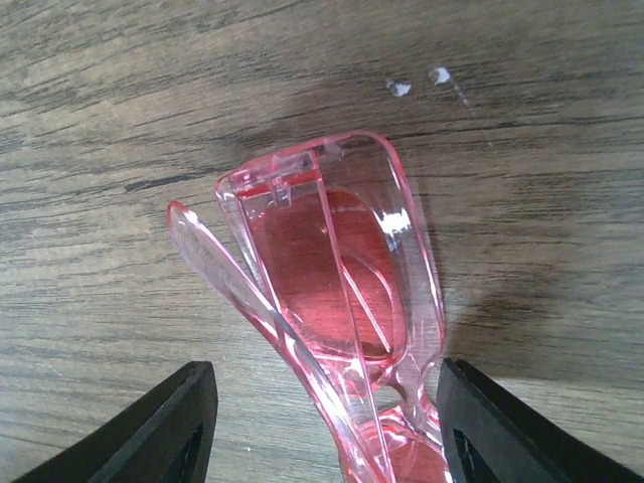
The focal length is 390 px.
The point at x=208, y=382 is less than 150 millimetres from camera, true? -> Yep
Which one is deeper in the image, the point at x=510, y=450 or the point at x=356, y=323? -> The point at x=356, y=323
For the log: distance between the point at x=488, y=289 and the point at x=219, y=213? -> 70 millimetres
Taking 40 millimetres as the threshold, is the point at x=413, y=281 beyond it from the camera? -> Yep
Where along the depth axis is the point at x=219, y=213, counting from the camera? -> 106 millimetres
